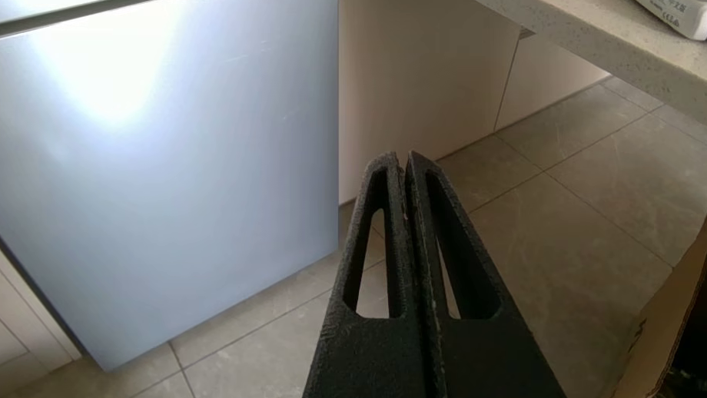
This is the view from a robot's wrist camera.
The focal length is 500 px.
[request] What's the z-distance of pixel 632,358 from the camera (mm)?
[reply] Approximately 995 millimetres
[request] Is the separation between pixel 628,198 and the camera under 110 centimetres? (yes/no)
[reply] No
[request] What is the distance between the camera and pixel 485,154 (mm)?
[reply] Approximately 1632 millimetres
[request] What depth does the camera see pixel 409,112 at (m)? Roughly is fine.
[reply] Approximately 1.26 metres
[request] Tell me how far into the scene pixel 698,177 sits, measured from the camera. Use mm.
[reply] Approximately 1564 millimetres
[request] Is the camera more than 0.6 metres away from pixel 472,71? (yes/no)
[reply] Yes
